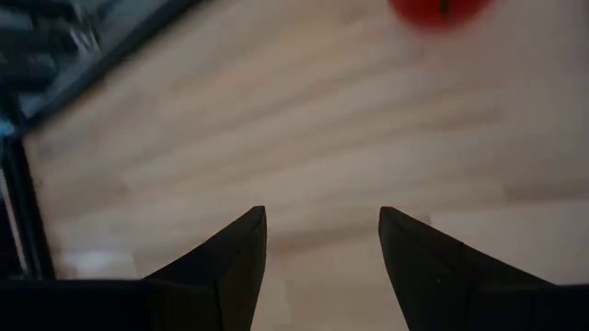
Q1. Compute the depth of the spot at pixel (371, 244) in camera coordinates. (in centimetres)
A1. Depth: 24.6 cm.

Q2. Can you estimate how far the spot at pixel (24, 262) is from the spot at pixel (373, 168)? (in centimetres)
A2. The distance is about 77.3 cm.

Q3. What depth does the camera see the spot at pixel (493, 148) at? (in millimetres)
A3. Roughly 194 mm.

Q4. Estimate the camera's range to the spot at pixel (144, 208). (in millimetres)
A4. 410 mm.

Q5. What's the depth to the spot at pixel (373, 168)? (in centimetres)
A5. 23.7 cm, roughly.

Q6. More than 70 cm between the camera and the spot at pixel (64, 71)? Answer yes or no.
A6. No

